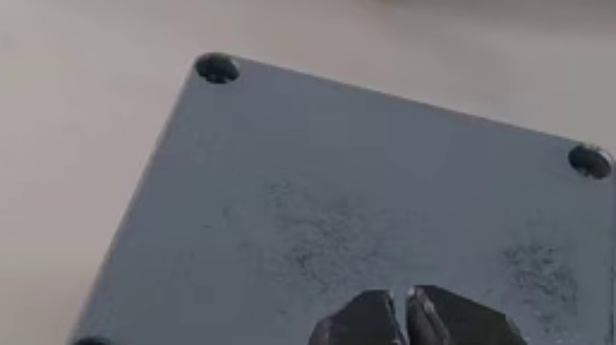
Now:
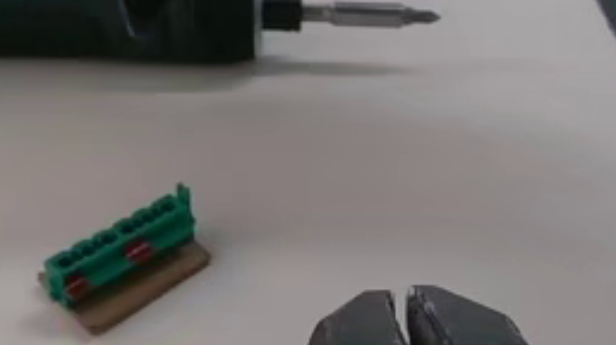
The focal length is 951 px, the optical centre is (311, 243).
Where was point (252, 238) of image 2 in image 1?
out of view
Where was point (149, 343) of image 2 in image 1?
[401, 11]
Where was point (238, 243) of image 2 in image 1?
out of view
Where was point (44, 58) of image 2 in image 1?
out of view
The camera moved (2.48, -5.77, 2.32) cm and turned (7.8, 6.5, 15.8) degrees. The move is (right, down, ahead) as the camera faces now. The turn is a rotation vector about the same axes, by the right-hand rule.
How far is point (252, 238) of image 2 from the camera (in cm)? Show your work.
Match in image 1: out of view, so can't triangulate
Estimated depth ~ 29.2 cm
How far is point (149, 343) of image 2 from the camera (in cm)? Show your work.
Match in image 1: (401, 11)
Lens distortion: small
With the camera's turn undone = (401, 11) rotated by (-7.8, -6.5, -15.8) degrees = (246, 143)
Disparity in y = 143 - 343 = -200 px
Pixels from centre = 143 - 243 = -100 px
Depth = (focal length * move down - pixels from centre * move ahead) / disparity = (951 * (-5.77) - (-100) * 2.32) / (-200) = (-5487.27 - (-232)) / (-200) = -5255.27 / (-200) = 26.3 cm
